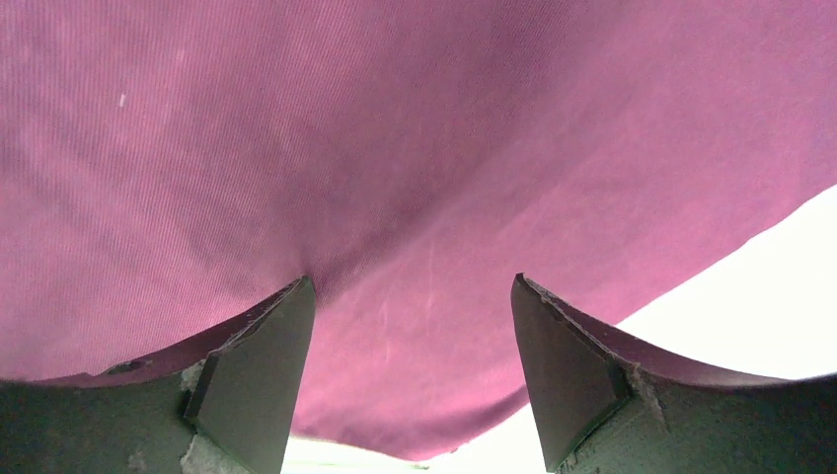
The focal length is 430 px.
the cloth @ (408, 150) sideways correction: Left: 0.001 m.
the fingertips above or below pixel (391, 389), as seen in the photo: Above.
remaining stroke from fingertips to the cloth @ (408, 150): 0.022 m.
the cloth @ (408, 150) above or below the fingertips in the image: Above.
